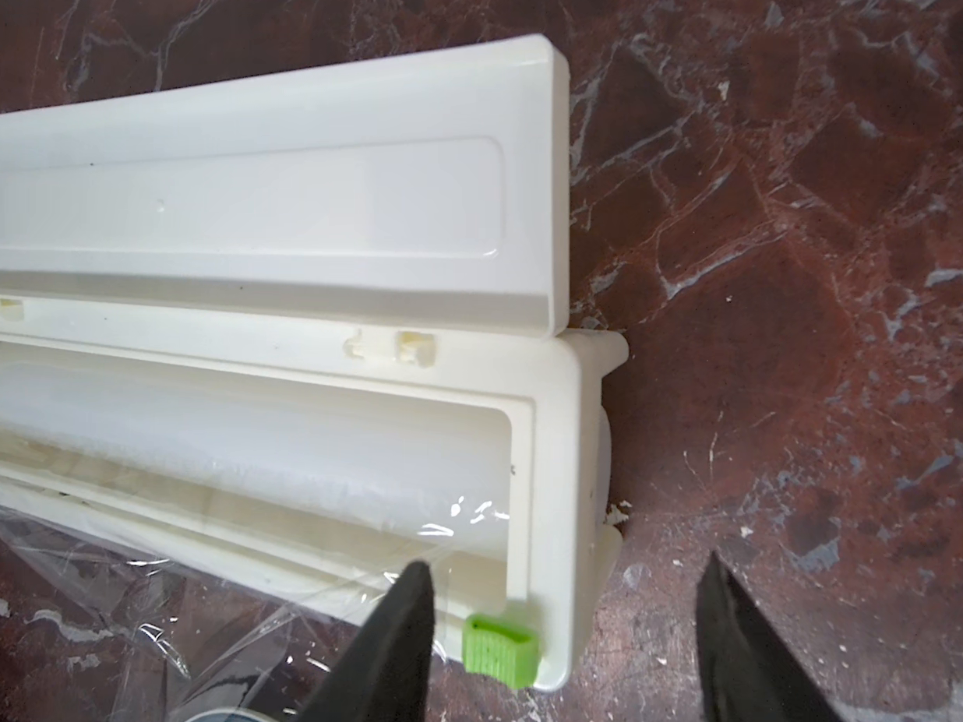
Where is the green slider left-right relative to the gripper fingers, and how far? Left: 16 millimetres.
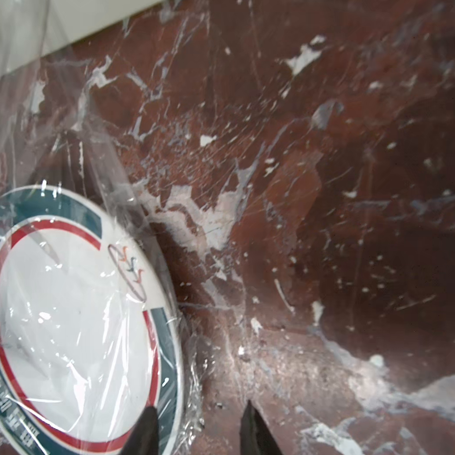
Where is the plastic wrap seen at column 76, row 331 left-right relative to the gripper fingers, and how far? Left: 78 millimetres.
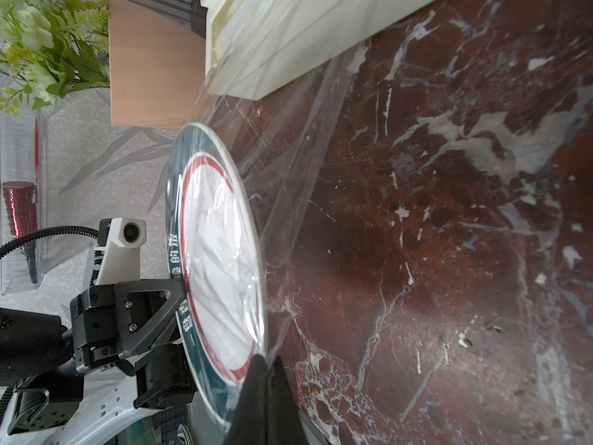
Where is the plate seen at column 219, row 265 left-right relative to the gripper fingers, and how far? Left: 33 millimetres.
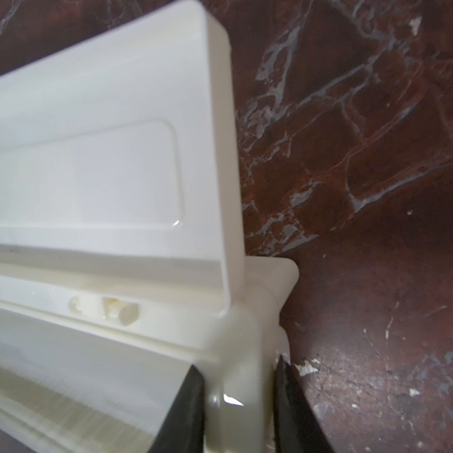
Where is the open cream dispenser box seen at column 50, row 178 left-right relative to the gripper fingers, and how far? Left: 67 millimetres.
